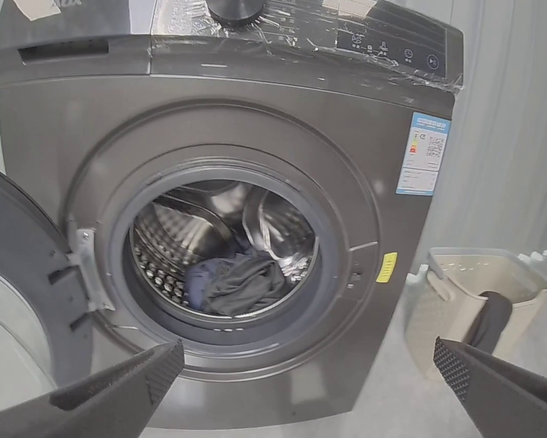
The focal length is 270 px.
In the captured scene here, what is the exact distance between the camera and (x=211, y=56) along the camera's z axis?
246 millimetres

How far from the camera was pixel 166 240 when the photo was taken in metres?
0.661

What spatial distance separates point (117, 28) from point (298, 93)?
20.2 cm

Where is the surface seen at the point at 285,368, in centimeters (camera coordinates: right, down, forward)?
(1.7, 27.5, 45.8)

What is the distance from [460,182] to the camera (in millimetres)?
1024

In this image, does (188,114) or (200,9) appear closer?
(200,9)

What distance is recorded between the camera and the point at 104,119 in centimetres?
26.0

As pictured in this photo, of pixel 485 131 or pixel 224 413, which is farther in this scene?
pixel 485 131

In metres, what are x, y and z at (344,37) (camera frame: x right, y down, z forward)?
(0.072, -0.195, 0.246)

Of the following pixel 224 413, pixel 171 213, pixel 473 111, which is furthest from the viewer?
pixel 473 111

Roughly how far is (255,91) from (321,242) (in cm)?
21.0

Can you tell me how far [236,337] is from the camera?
456 millimetres

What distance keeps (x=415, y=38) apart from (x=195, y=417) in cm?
77.7

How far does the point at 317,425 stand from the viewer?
0.571m

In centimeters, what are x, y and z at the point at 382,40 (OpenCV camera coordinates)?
(11.9, -20.2, 25.1)

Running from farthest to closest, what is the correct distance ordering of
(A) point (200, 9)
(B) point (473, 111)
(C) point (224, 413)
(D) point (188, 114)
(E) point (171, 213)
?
(B) point (473, 111) → (E) point (171, 213) → (C) point (224, 413) → (D) point (188, 114) → (A) point (200, 9)

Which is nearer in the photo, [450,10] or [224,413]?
[224,413]

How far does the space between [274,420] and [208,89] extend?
66.9 centimetres

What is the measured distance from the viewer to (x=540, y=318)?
85.5 centimetres

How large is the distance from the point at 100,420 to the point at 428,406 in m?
0.862

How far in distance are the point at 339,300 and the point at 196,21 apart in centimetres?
42.0

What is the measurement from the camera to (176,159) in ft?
0.979

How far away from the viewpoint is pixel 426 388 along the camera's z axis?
25.44 inches
